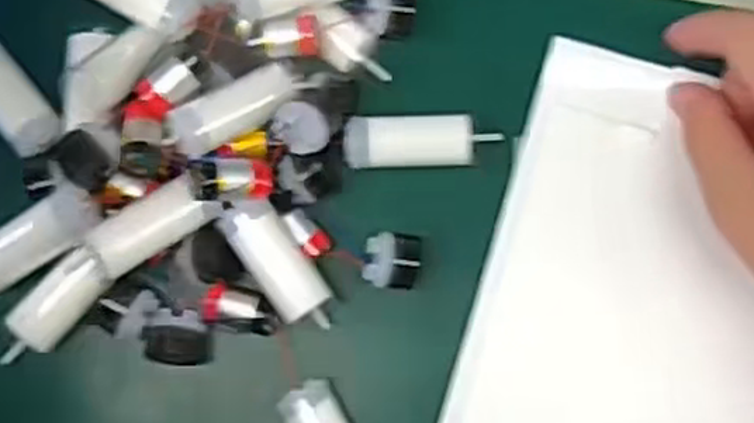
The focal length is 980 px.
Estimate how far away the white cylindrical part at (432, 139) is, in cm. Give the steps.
Edges: (342, 143), (504, 138)
Real size ≈ 6.5 cm
Size in the image = sqrt((504 - 342)^2 + (143 - 138)^2) = 162 px
Depth = focal length * real size / size in the image = 980 * 6.5 / 162 = 39.3 cm
